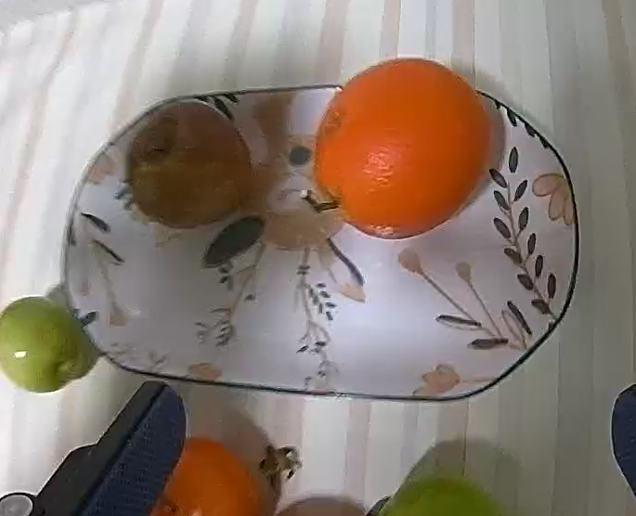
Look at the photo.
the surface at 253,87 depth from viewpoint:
13.7 inches.
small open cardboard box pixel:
No small open cardboard box visible.
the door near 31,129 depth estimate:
No door visible.
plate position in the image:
475,306
